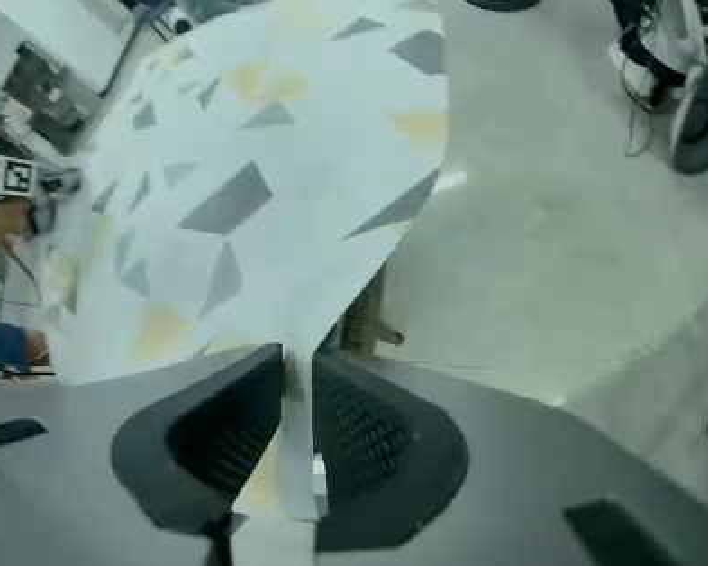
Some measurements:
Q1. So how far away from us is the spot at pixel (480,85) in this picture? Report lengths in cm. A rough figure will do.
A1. 81

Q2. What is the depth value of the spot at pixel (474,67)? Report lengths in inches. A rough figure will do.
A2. 33

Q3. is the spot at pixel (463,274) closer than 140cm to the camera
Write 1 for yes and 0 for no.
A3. 1

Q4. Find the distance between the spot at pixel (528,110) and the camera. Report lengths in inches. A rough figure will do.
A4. 30

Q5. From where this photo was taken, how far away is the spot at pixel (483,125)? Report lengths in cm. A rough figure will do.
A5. 79

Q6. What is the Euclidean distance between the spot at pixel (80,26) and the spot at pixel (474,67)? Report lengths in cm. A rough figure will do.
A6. 469

